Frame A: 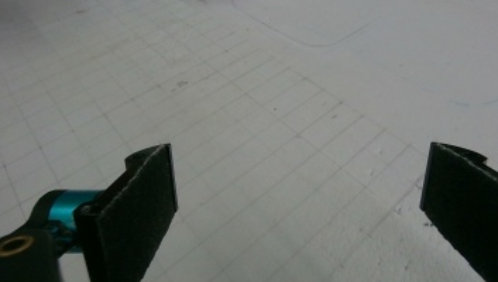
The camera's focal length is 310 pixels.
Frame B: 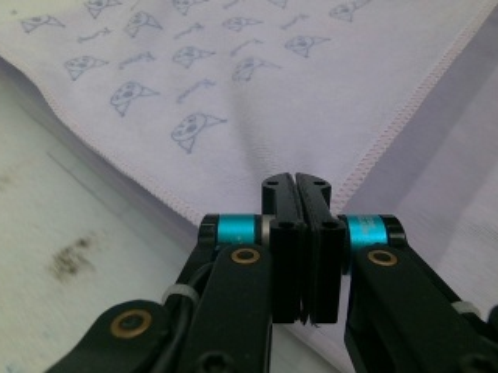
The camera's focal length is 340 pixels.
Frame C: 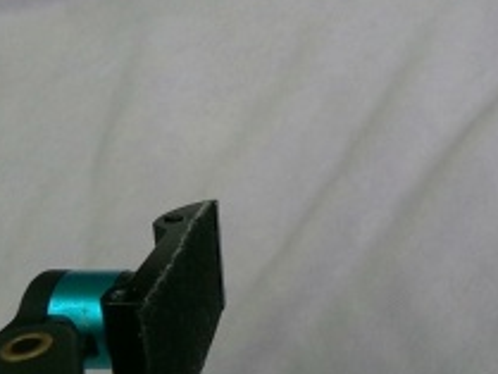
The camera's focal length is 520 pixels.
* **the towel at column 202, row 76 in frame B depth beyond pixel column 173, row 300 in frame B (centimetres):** 15.3
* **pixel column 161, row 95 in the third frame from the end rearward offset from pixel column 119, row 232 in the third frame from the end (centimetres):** 18.2
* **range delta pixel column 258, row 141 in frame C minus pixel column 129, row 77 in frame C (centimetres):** -4.2
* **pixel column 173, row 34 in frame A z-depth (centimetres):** 30.9
